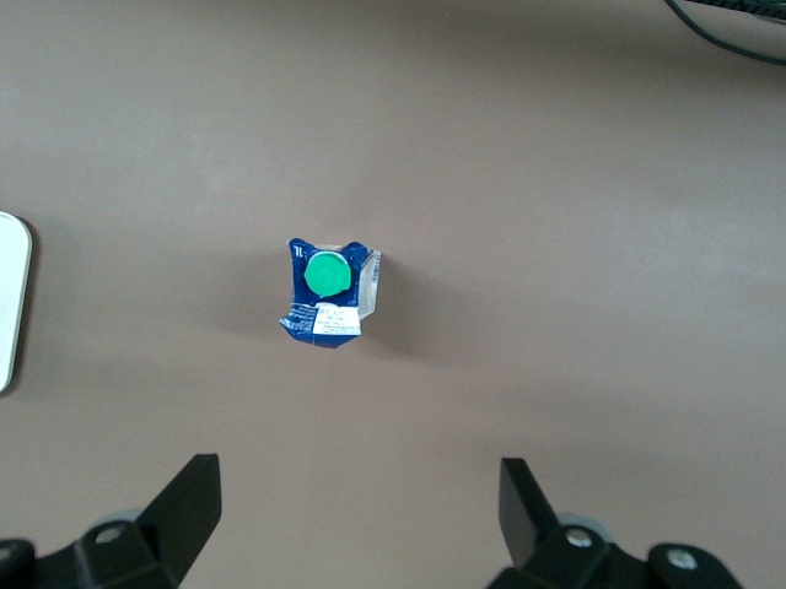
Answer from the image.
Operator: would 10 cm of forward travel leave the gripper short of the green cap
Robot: yes
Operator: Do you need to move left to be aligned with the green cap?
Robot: yes
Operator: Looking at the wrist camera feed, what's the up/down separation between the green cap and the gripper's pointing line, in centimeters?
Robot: up by 5.5 cm
